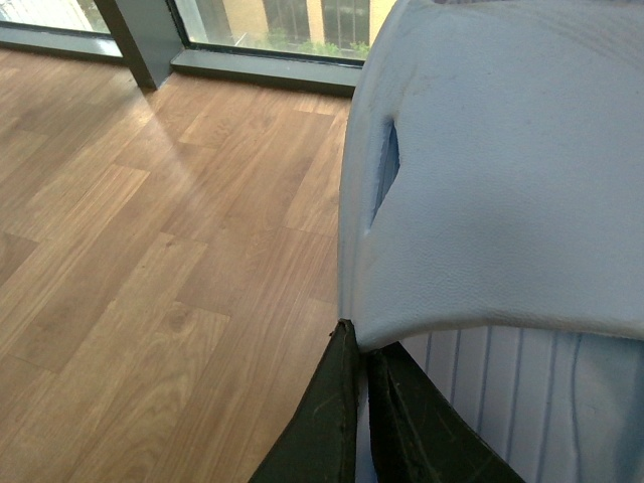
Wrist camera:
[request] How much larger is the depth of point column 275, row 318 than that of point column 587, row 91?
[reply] 0.61 metres.
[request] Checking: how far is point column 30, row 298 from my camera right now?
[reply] 0.80 metres.
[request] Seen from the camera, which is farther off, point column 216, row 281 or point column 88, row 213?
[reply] Point column 88, row 213.
